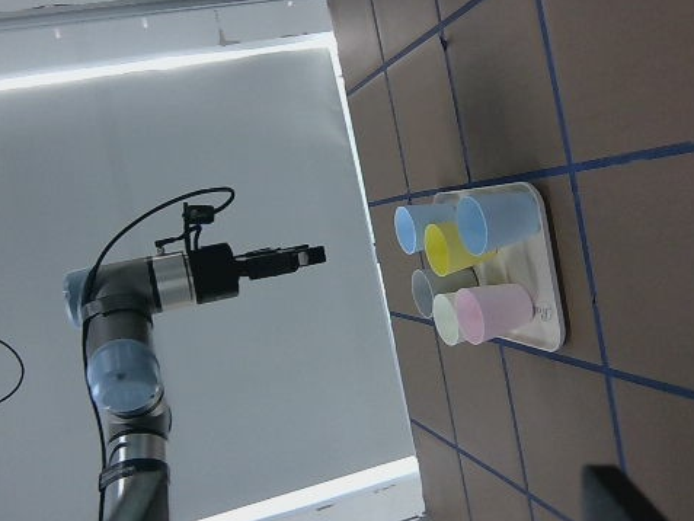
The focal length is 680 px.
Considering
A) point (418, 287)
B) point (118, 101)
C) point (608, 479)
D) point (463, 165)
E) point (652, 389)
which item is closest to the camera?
point (608, 479)

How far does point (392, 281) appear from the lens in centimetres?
142.2

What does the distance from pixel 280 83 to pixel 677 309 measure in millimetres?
2060

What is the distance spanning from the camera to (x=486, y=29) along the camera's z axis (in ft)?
2.88

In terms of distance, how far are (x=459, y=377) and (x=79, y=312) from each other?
2.226 ft

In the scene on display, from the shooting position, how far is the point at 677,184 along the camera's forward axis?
25.09 inches

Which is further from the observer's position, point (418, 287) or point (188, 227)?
point (418, 287)

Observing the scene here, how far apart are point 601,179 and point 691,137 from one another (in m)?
0.13

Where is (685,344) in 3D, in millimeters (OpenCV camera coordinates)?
(328, 81, 671)

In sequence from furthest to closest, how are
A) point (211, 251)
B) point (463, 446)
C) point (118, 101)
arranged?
point (118, 101)
point (463, 446)
point (211, 251)

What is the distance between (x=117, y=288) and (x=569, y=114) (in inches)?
21.75

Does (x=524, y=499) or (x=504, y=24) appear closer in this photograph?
(x=504, y=24)

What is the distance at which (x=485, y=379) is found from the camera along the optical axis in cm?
110.2

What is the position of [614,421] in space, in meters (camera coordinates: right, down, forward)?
(0.311, 0.187, 0.806)

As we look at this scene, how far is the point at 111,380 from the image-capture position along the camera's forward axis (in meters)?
0.72

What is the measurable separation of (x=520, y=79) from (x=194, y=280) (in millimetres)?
466

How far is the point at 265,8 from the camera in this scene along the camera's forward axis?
1.45 metres

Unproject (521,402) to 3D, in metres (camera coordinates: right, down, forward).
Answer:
(0.256, 0.208, 1.010)

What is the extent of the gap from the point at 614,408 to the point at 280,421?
1877 millimetres

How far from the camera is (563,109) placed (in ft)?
2.52

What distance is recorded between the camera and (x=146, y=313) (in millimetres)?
789

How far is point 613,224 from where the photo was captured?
2.405ft

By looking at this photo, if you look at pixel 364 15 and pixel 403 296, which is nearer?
pixel 364 15
